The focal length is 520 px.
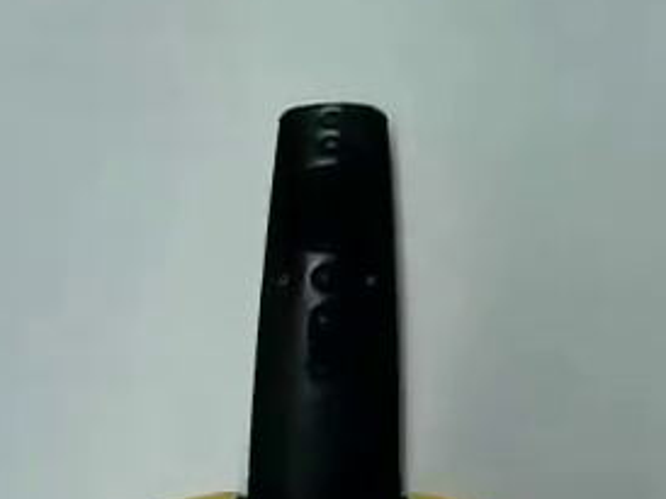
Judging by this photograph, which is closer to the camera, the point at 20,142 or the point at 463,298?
the point at 463,298

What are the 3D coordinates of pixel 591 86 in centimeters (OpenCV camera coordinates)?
(11.2, -7.0, 19.4)

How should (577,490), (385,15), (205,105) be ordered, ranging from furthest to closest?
(385,15) > (205,105) > (577,490)

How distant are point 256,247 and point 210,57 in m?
0.097

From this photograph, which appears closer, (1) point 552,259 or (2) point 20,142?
(1) point 552,259

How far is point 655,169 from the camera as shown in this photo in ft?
0.565

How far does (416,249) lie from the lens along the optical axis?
0.158m

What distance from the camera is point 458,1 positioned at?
0.729 ft

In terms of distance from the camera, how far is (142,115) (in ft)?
0.622

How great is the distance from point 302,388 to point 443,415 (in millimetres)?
43

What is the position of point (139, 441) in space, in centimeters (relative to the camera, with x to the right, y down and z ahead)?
(-5.4, 5.4, 13.1)

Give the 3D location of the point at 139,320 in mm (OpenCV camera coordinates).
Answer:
(-59, 22, 148)

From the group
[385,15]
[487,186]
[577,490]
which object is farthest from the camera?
[385,15]

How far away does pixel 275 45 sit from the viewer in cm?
20.7

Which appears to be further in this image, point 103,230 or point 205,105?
point 205,105

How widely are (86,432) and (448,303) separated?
11.4 centimetres

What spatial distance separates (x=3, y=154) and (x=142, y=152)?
2.75 inches

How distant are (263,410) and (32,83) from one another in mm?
194

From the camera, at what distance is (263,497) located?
106 millimetres

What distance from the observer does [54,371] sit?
0.460 ft

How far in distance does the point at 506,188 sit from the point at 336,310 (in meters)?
0.082

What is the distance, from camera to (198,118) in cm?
18.7

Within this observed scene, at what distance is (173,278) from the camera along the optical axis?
0.155 meters
